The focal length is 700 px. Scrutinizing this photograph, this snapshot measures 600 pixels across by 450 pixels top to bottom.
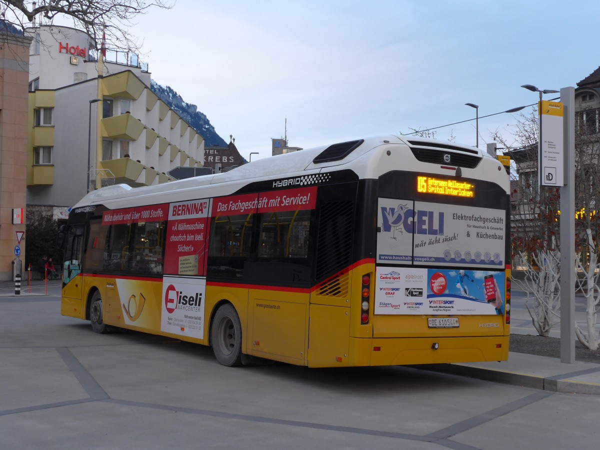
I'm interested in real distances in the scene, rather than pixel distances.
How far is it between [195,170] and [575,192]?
17.4 meters

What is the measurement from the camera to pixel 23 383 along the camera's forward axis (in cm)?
917

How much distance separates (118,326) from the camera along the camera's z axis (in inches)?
577

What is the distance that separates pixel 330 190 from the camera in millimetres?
9094

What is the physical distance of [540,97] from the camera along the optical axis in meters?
19.8

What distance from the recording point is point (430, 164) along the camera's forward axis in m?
9.16

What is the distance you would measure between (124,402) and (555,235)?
10.4 meters

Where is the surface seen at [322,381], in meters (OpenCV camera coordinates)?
(0.32, 2.23, 9.92)

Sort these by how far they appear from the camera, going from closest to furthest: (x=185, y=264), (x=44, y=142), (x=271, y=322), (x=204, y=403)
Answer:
1. (x=204, y=403)
2. (x=271, y=322)
3. (x=185, y=264)
4. (x=44, y=142)

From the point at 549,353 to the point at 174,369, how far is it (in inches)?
254

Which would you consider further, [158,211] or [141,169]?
[141,169]

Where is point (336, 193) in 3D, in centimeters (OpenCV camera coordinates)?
(47, -41, 898)

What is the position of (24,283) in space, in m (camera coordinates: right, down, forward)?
(-16.00, 3.41, 40.50)

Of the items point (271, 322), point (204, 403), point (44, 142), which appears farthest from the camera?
point (44, 142)

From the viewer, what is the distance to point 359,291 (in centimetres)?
841

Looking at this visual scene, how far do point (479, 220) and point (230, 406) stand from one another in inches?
166

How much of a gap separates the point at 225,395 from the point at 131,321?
5959mm

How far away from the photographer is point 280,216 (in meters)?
10.0

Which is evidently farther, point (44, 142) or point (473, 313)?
point (44, 142)

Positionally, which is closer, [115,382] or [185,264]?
[115,382]

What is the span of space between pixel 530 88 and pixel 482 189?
17.1 m

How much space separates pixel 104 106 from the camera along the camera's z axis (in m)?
53.6

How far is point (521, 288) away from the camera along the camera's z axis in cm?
1560
